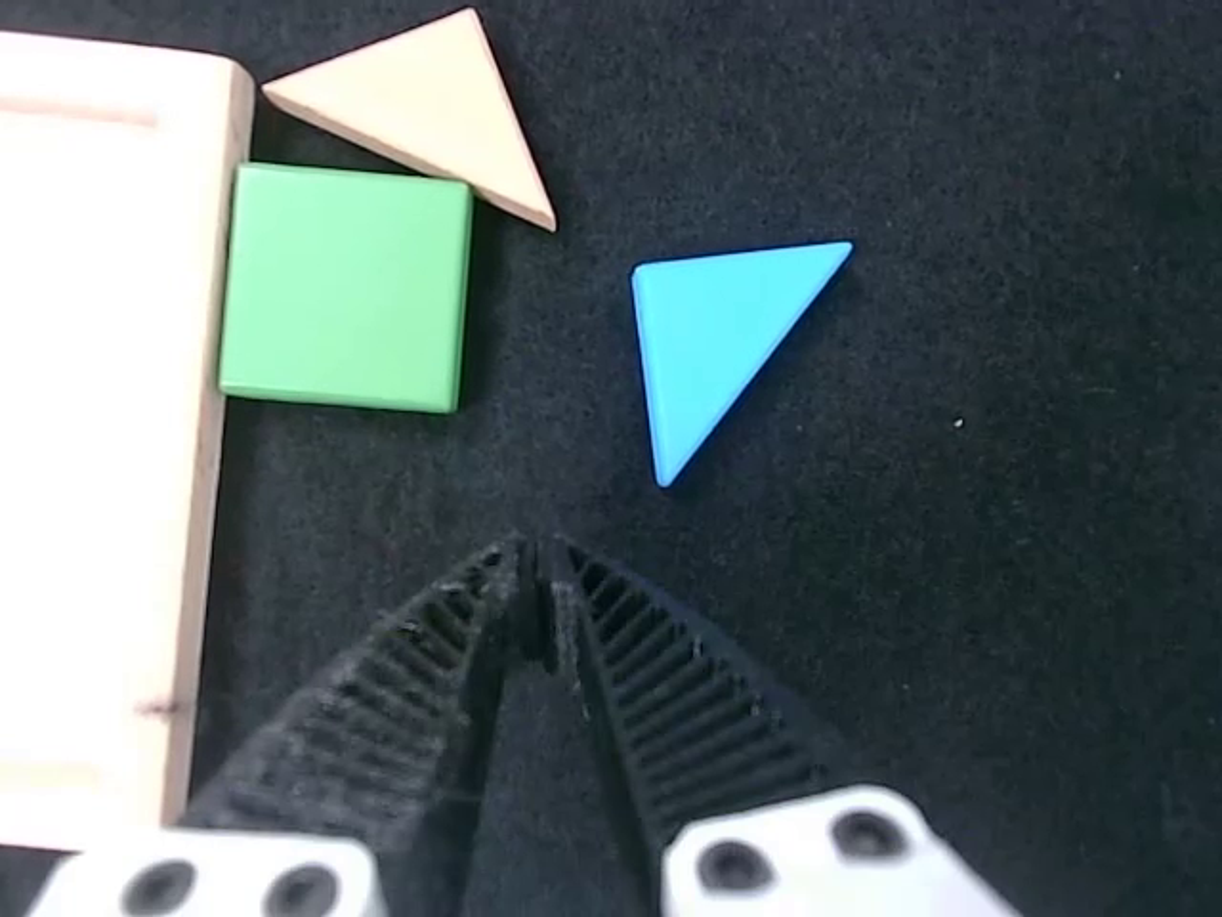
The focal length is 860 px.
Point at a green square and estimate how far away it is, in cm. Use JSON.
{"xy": [346, 287], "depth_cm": 13.5}
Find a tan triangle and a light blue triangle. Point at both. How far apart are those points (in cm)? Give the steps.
Tan triangle: at (430, 106), depth ≈ 13.7 cm
Light blue triangle: at (724, 335), depth ≈ 13.5 cm
Gap across the image ≈ 5.9 cm
Depth gap = 13.7 - 13.5 = 0.2 cm
Distance = √(gap across the image² + depth gap²) = √(5.9² + 0.2²) = 5.9 cm
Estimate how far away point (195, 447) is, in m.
0.136
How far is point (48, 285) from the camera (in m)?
0.138
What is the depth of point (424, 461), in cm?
14.1
